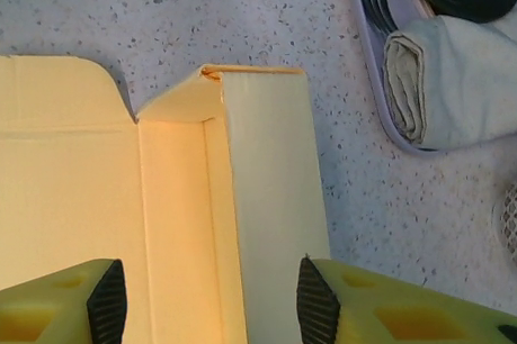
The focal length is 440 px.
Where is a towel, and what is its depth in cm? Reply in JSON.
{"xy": [465, 83], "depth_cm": 29.9}
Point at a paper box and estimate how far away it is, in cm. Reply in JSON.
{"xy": [35, 179], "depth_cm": 22.3}
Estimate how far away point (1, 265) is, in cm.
21.1
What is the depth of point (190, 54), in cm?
26.3
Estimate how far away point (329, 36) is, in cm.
30.0
